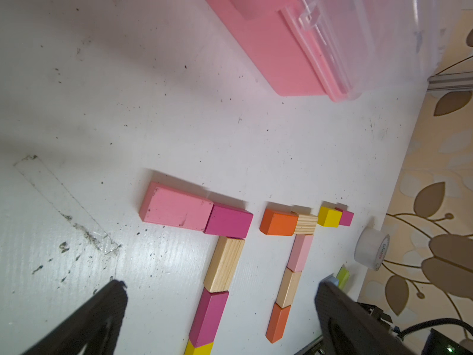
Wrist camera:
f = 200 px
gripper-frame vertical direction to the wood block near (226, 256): down
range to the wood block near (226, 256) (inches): 8.6
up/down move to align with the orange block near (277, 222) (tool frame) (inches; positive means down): 3.1
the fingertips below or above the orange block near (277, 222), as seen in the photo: below
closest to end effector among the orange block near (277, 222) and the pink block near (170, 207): pink block
